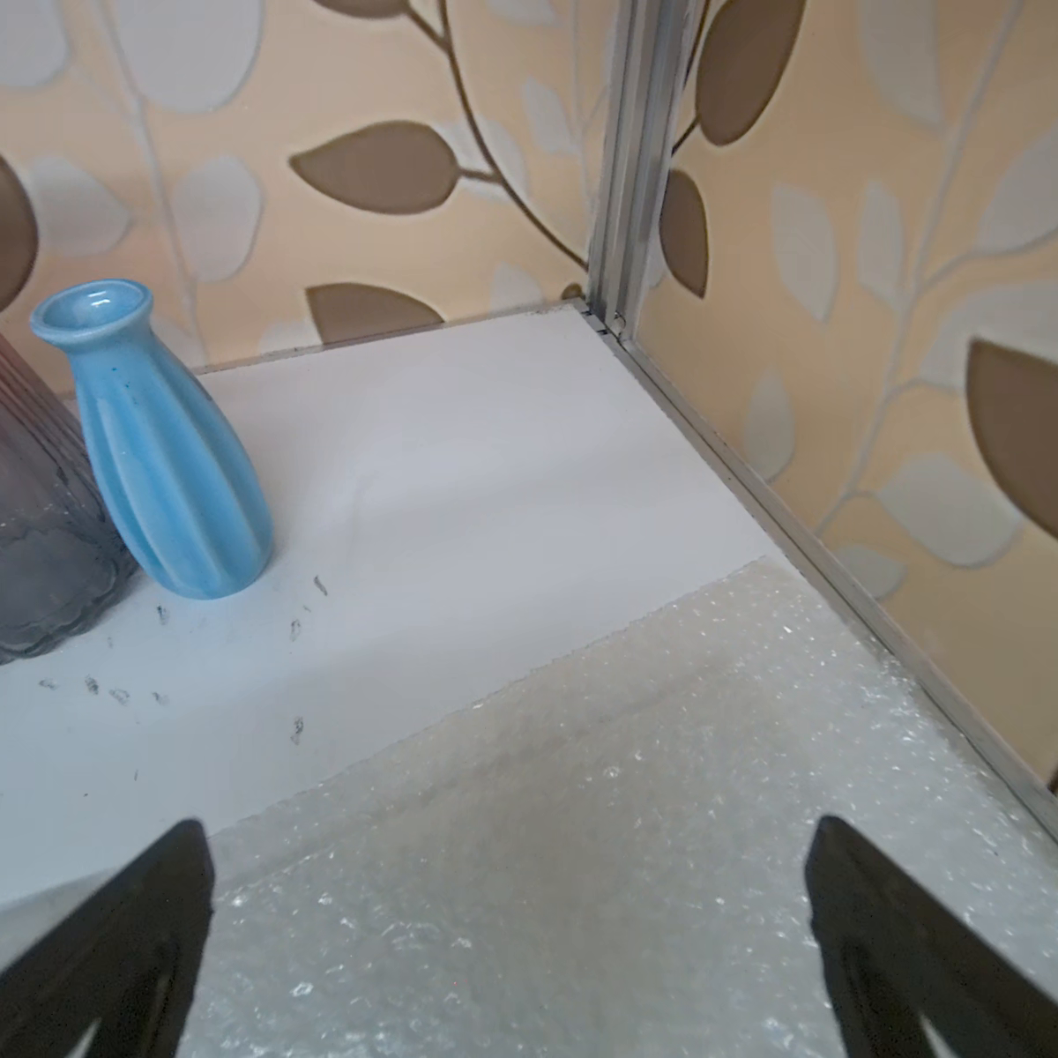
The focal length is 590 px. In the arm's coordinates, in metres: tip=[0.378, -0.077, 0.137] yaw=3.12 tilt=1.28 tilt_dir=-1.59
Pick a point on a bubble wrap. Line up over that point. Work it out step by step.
Bubble wrap: at (536, 887)
Where the gripper would land: (501, 1015)
Gap right in the picture ≈ 0.011 m
Gap up in the picture ≈ 0.032 m
Picture right, in the arm's axes = (cos(yaw), sin(yaw)) = (cos(3.12), sin(3.12)) = (-1.000, 0.022)
Picture up, in the arm's axes = (-sin(yaw), cos(yaw)) = (-0.022, -1.000)
Move = gap right × picture right + gap up × picture up = 0.011 × (-1.000, 0.022) + 0.032 × (-0.022, -1.000) = (-0.012, -0.032) m
Goal = tip + move = (0.378, -0.077) + (-0.012, -0.032) = (0.366, -0.109) m
Length of the move = √((-0.012)² + (-0.032)²) = 0.034 m
Lined up already (within 0.02 m)? 0.034 ≥ 0.02, so no
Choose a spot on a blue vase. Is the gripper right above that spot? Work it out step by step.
Blue vase: at (172, 468)
Where the gripper would land: (501, 1015)
Gap right in the picture ≈ -0.129 m
Gap up in the picture ≈ 0.143 m
Picture right, in the arm's axes = (cos(yaw), sin(yaw)) = (cos(3.12), sin(3.12)) = (-1.000, 0.022)
Picture up, in the arm's axes = (-sin(yaw), cos(yaw)) = (-0.022, -1.000)
Move = gap right × picture right + gap up × picture up = -0.129 × (-1.000, 0.022) + 0.143 × (-0.022, -1.000) = (0.126, -0.146) m
Goal = tip + move = (0.378, -0.077) + (0.126, -0.146) = (0.504, -0.223) m
Length of the move = √(0.126² + (-0.146)²) = 0.193 m
Lined up (within 0.02 m)? 0.193 ≥ 0.02, so no
